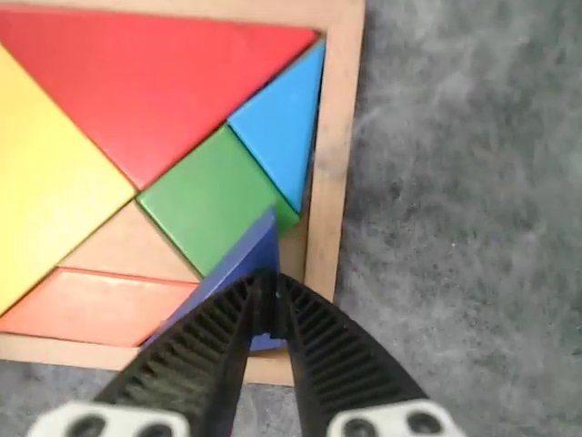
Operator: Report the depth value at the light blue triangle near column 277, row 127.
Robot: 11.9 cm
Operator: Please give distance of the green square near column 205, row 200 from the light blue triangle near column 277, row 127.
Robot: 3.1 cm
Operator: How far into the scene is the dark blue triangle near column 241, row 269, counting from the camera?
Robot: 11.7 cm
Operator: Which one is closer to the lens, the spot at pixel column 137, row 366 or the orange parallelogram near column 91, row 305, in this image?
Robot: The spot at pixel column 137, row 366
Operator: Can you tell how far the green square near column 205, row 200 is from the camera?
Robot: 12.4 cm
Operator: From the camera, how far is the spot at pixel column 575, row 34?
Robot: 11.8 cm
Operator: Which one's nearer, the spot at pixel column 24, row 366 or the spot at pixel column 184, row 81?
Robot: The spot at pixel column 184, row 81
